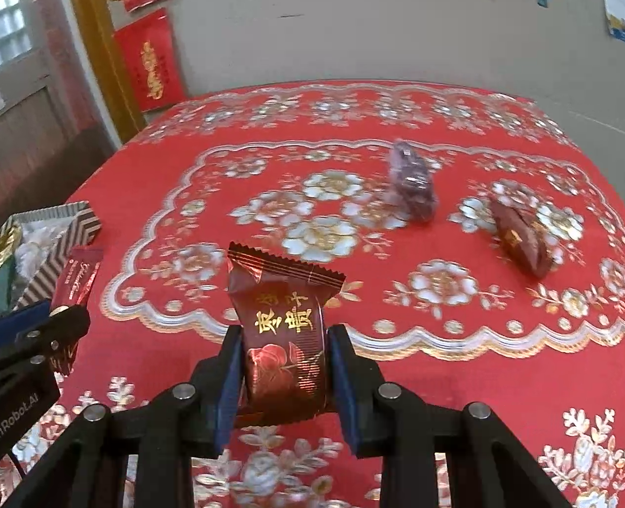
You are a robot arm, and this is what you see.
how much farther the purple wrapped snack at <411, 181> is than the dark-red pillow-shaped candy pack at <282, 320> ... 123mm
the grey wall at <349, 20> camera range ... 481mm
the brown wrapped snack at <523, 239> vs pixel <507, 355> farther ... the brown wrapped snack at <523, 239>
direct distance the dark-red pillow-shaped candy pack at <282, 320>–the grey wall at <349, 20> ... 629mm
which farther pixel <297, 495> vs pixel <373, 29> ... pixel <373, 29>
